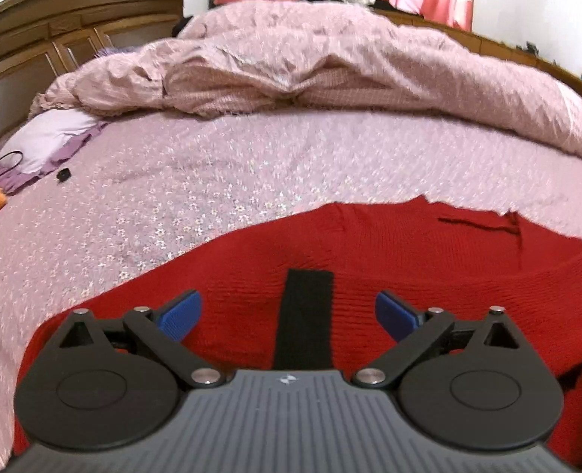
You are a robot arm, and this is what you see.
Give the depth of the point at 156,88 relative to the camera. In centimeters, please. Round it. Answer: Roughly 59 cm.
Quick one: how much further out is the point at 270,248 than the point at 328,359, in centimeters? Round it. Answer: Roughly 8 cm.
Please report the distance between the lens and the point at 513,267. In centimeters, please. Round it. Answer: Roughly 23 cm.
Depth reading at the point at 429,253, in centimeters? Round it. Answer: Roughly 25 cm.
